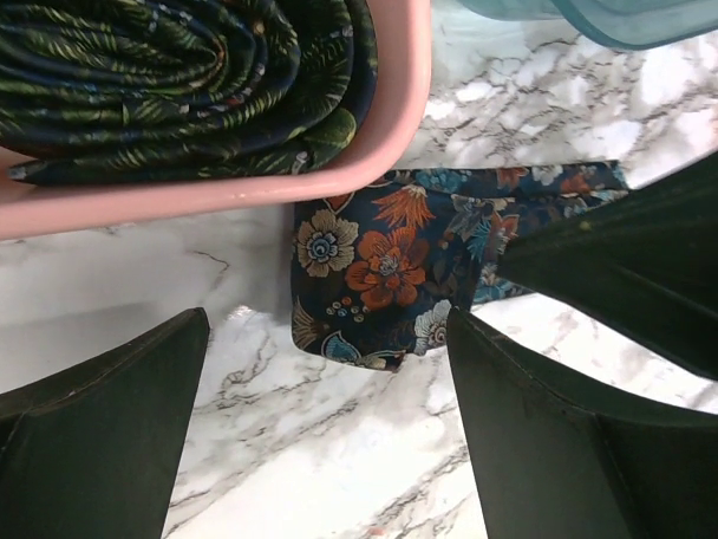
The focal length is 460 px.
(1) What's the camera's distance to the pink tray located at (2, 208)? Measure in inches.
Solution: 3
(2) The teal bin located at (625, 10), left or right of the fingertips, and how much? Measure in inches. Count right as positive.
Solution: 4
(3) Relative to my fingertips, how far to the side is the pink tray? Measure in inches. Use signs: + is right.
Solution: -2
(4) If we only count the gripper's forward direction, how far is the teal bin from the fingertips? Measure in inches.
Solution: 3
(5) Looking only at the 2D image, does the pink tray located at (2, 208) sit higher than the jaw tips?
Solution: yes
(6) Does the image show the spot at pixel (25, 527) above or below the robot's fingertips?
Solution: below
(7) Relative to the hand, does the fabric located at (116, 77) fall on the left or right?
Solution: left
